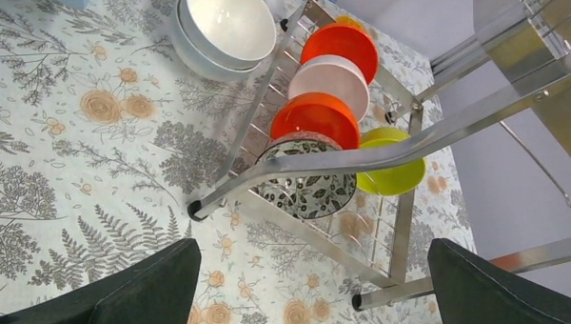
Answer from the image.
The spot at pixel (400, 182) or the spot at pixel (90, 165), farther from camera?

spot at pixel (400, 182)

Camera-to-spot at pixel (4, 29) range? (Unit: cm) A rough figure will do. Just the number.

43

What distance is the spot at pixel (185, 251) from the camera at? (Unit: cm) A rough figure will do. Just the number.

13

